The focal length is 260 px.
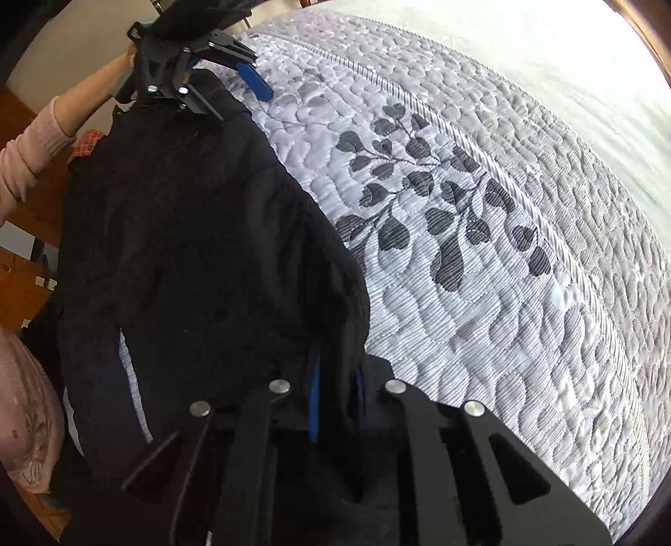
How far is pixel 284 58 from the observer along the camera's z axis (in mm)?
246

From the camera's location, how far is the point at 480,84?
181mm

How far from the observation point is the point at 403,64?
0.661 ft

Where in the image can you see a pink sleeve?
[29,151]

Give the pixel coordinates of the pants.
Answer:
[188, 251]

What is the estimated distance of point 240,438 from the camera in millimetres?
56

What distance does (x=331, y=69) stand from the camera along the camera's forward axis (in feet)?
0.71

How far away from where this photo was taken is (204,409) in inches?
2.61

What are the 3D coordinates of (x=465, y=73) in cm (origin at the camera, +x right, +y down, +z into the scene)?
(14.1, -22.1, 18.8)

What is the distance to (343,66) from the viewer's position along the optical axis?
0.704 ft

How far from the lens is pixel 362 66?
0.21m
